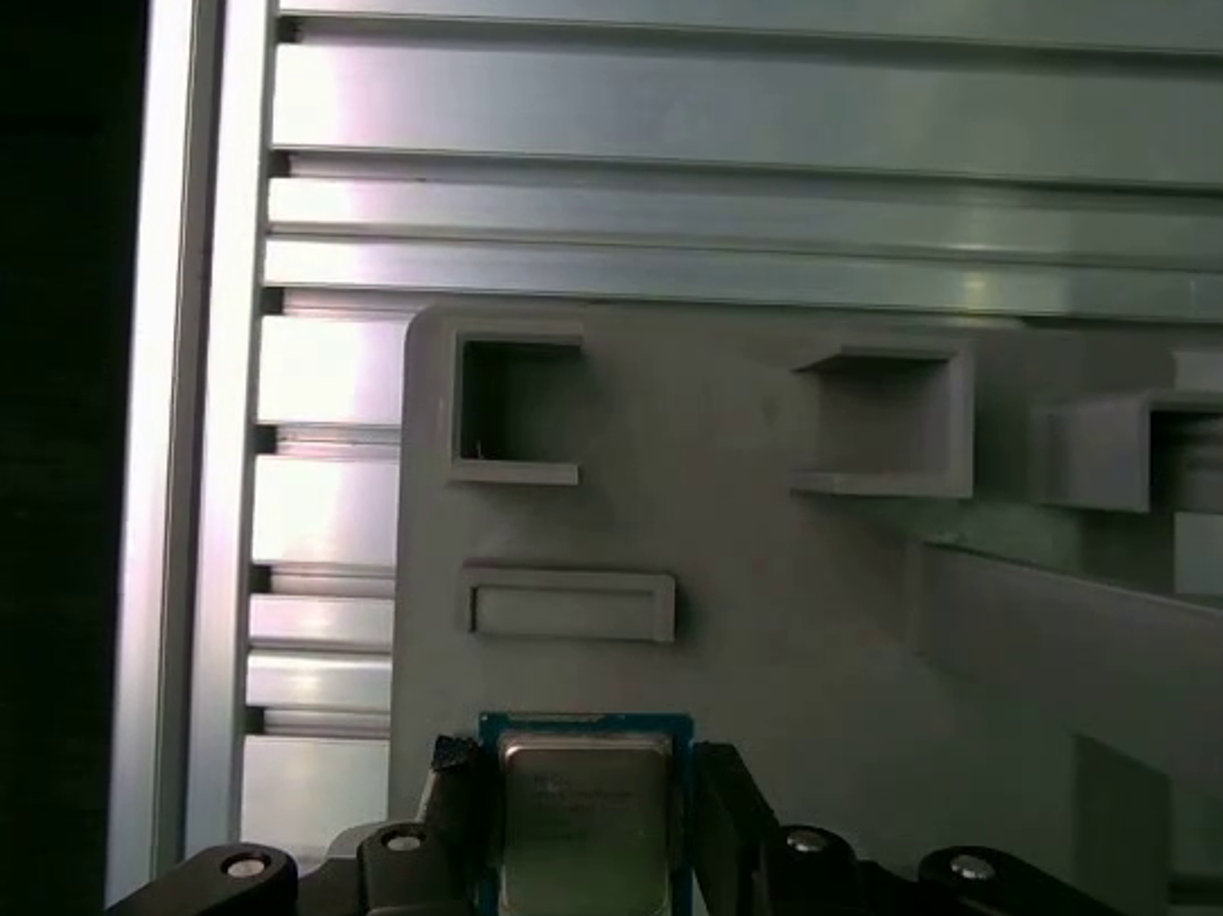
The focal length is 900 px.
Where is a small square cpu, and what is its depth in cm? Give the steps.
Location: (592, 786)
Endpoints: (499, 821), (682, 821)
Span in pixels = 682 − 499 = 183 px
Real span ≈ 2.9 cm
Distance from the camera = focal length × real span ÷ span in pixels = 900 × 2.9 ÷ 183 = 14.3 cm
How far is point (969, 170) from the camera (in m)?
0.258
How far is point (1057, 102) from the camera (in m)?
0.259
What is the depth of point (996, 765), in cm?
24.7
